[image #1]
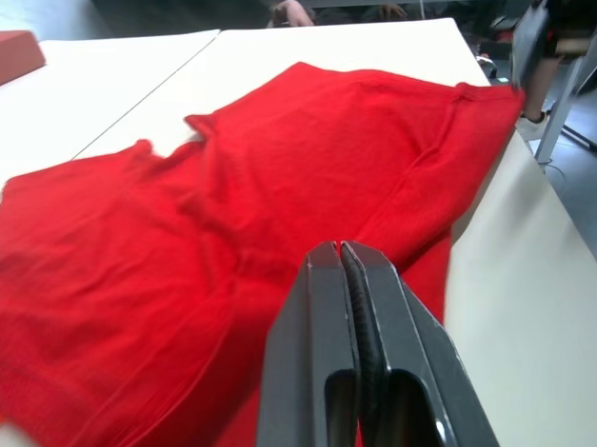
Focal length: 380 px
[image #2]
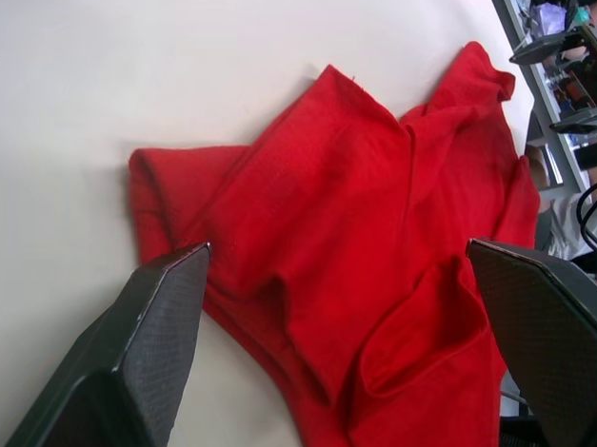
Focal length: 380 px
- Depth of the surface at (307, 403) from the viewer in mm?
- 115 millimeters
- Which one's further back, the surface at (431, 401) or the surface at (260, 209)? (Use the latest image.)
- the surface at (431, 401)
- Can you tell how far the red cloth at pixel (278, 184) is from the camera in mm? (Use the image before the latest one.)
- 247 millimeters
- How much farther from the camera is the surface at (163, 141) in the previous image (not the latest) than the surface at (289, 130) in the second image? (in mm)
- 194 millimeters
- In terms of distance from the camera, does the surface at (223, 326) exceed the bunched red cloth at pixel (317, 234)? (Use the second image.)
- no
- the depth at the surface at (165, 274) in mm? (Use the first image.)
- 204 millimeters
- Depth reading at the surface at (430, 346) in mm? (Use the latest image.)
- 157 millimeters
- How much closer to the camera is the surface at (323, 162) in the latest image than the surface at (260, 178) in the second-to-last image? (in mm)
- 113 millimeters
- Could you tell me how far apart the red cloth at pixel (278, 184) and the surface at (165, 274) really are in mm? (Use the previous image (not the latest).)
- 91 millimeters
